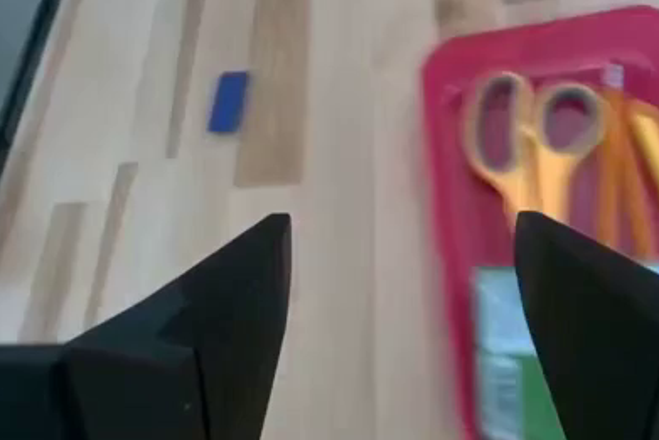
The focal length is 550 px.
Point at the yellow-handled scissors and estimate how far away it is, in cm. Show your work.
Position in the image: (530, 179)
Opposite edges: (462, 141), (581, 160)
Apparent size = √((581 - 462)² + (160 - 141)²) = 121 px
True size ≈ 6.5 cm
Depth = focal length × true size / apparent size = 550 × 6.5 / 121 = 29.5 cm
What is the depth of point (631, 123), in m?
0.30
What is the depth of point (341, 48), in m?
0.38
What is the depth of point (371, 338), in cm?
28.5
